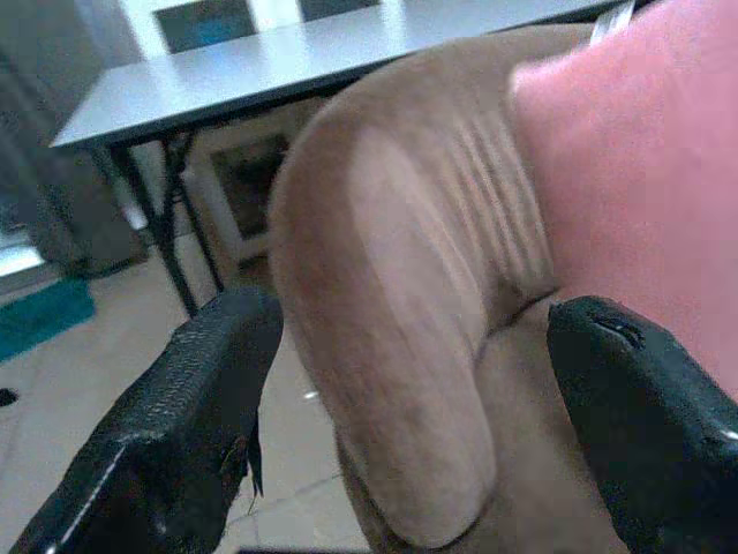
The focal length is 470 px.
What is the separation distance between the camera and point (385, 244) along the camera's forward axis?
0.442m

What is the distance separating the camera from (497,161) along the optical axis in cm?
62.0

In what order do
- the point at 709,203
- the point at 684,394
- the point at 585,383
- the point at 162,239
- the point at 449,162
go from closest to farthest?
the point at 684,394, the point at 585,383, the point at 709,203, the point at 449,162, the point at 162,239

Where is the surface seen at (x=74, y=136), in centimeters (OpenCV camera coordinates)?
(-41.3, -19.0, 63.8)

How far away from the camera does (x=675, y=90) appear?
26.2 centimetres

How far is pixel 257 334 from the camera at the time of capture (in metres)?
0.085

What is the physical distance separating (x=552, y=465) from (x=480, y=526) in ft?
0.334

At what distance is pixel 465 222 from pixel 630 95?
31.4 cm

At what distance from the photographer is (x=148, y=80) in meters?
0.876

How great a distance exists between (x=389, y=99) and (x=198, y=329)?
552mm

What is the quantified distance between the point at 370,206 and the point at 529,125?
171mm

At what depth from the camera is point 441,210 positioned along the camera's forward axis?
0.563 metres

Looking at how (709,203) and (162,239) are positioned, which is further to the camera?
(162,239)

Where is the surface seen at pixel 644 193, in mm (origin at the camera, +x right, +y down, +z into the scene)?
(161, -50, 283)

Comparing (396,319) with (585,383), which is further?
(396,319)

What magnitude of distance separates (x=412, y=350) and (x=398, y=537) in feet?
0.700

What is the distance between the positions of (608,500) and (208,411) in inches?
2.68

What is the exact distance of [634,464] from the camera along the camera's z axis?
7.2 cm

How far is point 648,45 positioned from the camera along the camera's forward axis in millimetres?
272

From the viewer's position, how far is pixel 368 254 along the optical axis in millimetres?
420

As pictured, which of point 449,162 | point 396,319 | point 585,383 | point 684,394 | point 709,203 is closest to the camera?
point 684,394

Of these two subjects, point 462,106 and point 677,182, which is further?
point 462,106

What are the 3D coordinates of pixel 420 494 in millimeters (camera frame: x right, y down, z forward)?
(37, 182, 390)
